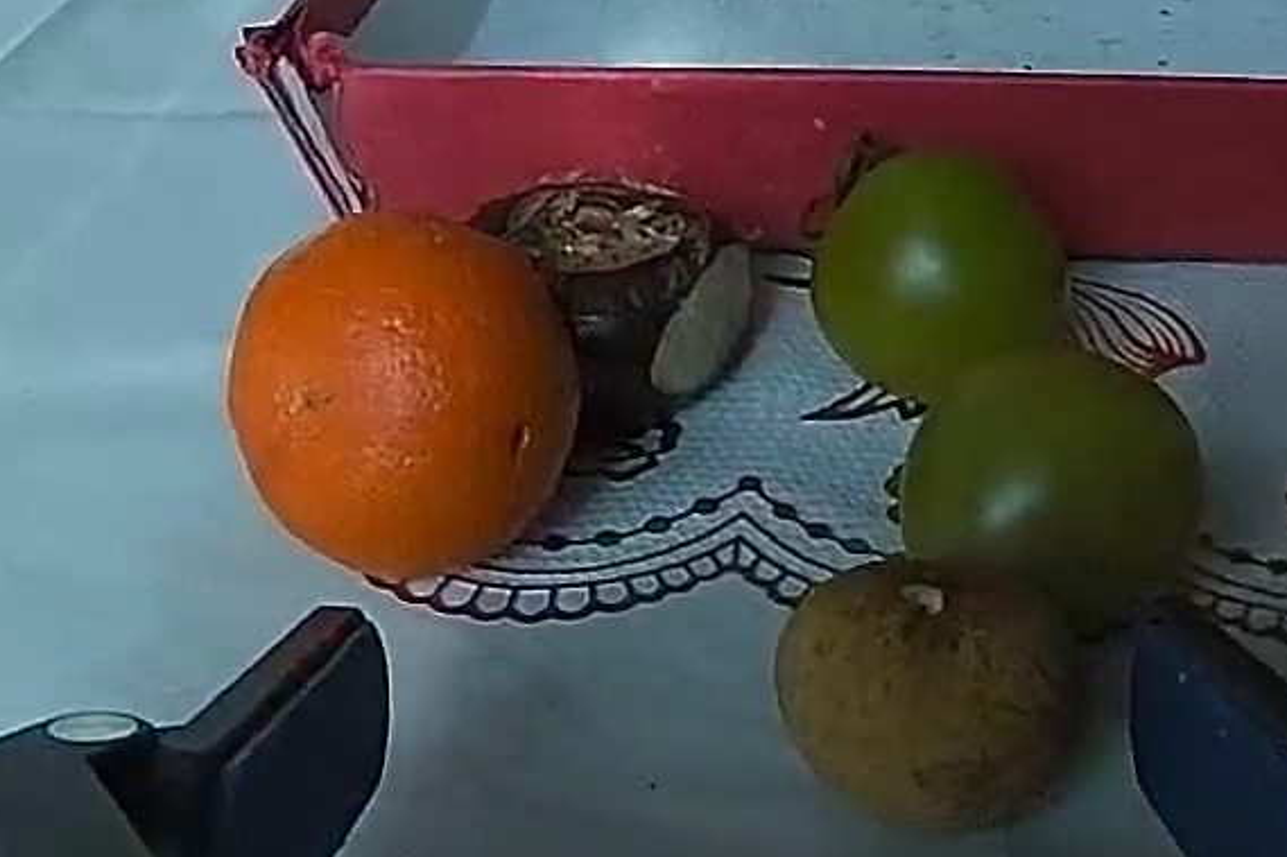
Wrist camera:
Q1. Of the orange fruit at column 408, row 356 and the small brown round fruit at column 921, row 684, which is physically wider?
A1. The orange fruit

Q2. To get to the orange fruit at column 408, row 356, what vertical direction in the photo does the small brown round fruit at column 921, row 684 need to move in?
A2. Up

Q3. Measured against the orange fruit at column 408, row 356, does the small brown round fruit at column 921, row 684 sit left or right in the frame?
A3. Right

